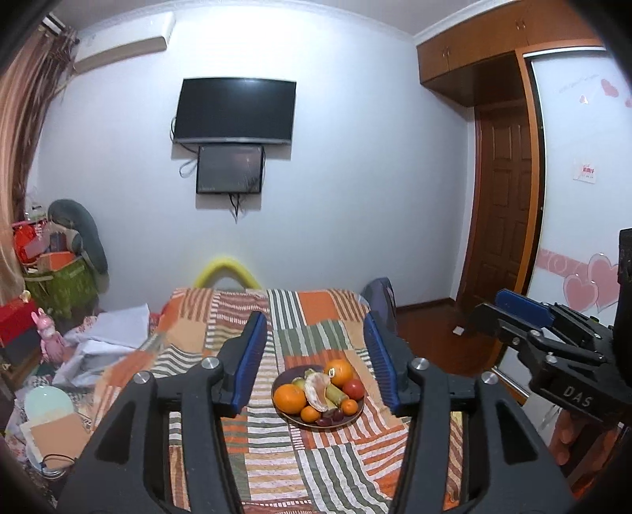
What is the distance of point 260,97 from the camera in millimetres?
1197

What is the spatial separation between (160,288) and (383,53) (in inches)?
94.31

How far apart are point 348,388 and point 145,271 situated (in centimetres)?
146.7

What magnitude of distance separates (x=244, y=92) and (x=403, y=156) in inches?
47.42

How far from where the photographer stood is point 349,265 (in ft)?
5.71

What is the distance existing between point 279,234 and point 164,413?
149.0 cm

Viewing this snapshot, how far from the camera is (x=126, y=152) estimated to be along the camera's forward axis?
107.1 centimetres

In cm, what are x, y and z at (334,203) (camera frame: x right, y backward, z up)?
(11.7, -158.5, 34.2)

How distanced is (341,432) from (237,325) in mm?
432

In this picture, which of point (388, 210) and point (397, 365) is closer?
point (397, 365)

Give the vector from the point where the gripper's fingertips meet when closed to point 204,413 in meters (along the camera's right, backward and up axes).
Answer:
(-0.033, 0.076, -0.011)

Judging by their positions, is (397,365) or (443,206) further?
(443,206)

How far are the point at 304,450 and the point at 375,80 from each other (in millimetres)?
2027

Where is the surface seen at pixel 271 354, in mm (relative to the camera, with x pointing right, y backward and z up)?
(-119, -587, -259)

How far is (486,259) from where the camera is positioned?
1.79 metres

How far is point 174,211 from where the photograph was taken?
4.207ft

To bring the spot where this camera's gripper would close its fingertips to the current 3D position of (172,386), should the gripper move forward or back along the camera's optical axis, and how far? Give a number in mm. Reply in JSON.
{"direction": "back", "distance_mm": 64}

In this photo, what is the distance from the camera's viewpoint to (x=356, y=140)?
151.5 centimetres

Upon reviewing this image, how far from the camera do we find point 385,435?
0.35 m

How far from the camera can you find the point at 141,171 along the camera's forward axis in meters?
1.14

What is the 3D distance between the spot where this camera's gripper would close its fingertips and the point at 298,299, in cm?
72.4

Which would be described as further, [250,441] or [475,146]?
[475,146]

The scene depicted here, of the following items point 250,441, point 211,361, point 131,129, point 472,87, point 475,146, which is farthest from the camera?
point 475,146

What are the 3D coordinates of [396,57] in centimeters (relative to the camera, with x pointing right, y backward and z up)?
(64.8, -141.7, 161.7)

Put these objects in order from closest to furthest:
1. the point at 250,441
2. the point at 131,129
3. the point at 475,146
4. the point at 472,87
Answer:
the point at 250,441
the point at 131,129
the point at 472,87
the point at 475,146

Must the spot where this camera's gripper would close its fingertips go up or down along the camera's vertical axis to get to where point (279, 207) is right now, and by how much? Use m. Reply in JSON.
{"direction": "up", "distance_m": 0.329}

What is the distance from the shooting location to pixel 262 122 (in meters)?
1.25
